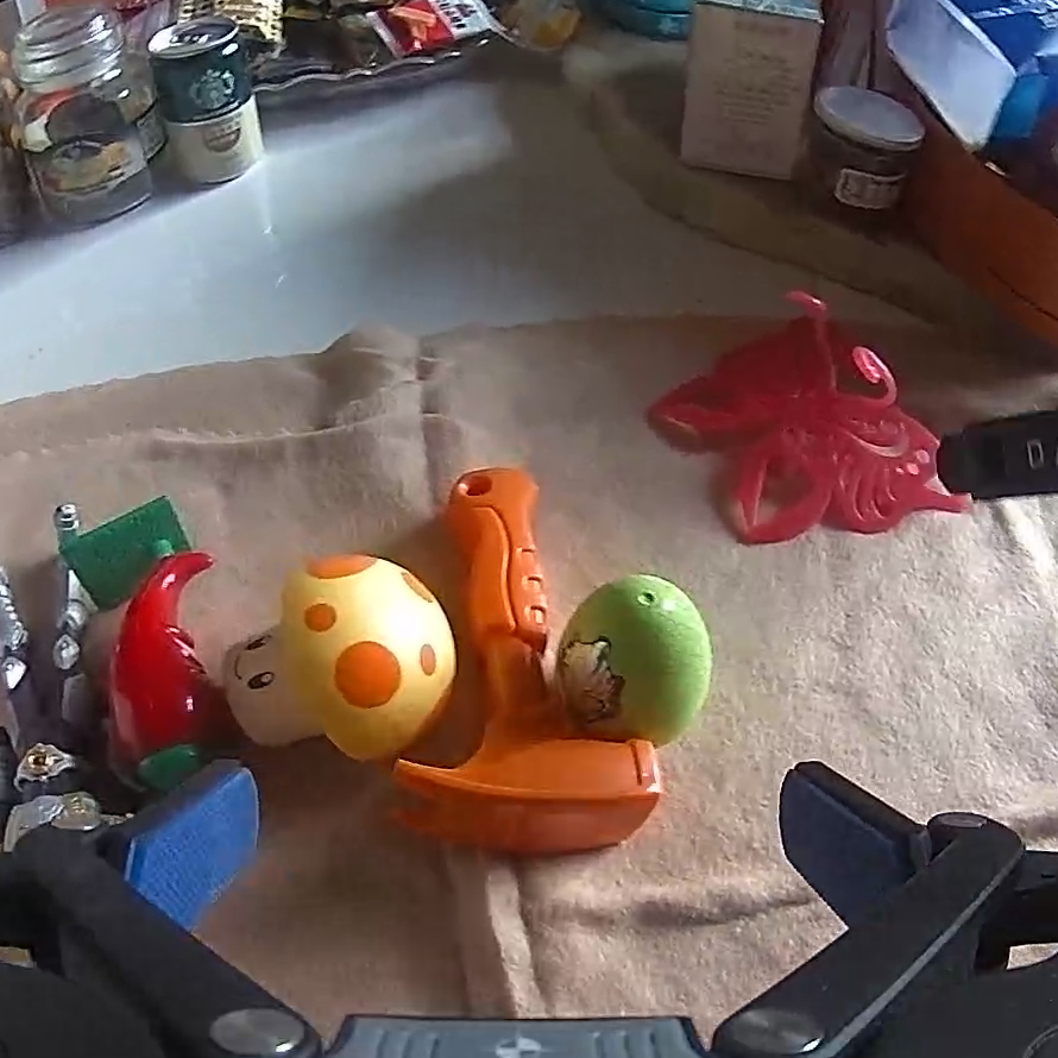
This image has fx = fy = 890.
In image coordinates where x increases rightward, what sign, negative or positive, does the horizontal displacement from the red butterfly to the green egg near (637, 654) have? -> negative
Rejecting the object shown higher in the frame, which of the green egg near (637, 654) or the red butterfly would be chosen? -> the green egg
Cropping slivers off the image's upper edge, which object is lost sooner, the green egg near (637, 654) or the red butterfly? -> the red butterfly
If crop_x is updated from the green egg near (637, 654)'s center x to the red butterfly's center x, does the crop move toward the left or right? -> right
